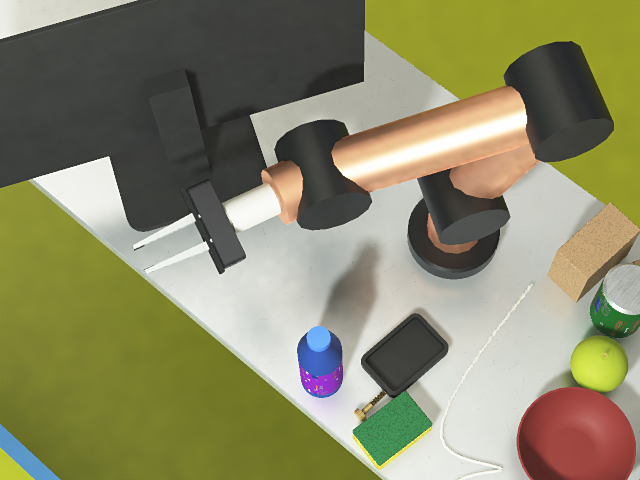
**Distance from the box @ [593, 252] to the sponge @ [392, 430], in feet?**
1.2 ft

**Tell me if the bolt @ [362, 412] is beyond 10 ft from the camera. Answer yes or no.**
No

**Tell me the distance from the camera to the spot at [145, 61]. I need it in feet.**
5.2 ft

